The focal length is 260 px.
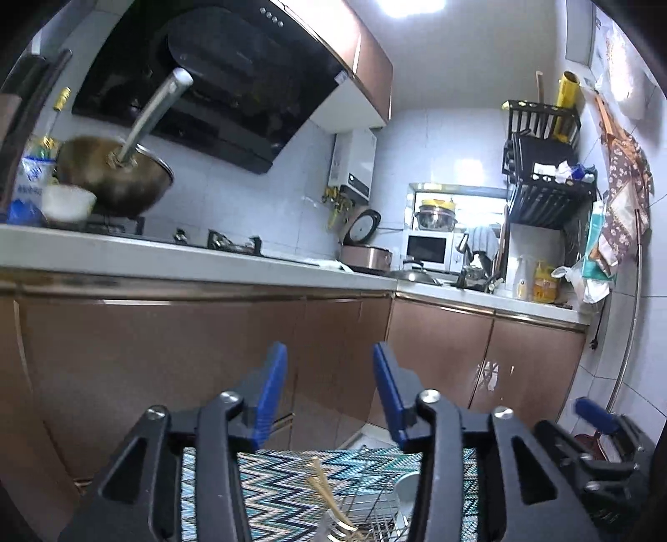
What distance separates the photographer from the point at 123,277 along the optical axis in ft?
0.819

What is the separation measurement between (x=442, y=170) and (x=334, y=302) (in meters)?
1.383

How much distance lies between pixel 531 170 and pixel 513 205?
234 millimetres

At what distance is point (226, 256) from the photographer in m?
0.384

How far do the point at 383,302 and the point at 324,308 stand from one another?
418 millimetres

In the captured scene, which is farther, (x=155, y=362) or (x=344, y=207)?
(x=344, y=207)

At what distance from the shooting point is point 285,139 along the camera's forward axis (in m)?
0.955

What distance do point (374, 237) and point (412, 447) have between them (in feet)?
5.726

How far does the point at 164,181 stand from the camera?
0.437 meters

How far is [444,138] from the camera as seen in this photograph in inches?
58.98

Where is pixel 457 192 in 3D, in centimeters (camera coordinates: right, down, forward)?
(86.8, -60.1, 151.0)

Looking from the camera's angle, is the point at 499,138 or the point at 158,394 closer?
the point at 158,394

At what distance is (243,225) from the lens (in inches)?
41.80

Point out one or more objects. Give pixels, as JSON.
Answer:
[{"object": "basket", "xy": [367, 504]}]

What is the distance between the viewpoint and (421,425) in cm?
6.8

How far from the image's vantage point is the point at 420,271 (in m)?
1.170

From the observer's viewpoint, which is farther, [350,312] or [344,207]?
[344,207]

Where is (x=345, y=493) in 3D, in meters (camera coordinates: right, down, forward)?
(0.024, 0.333, 0.297)
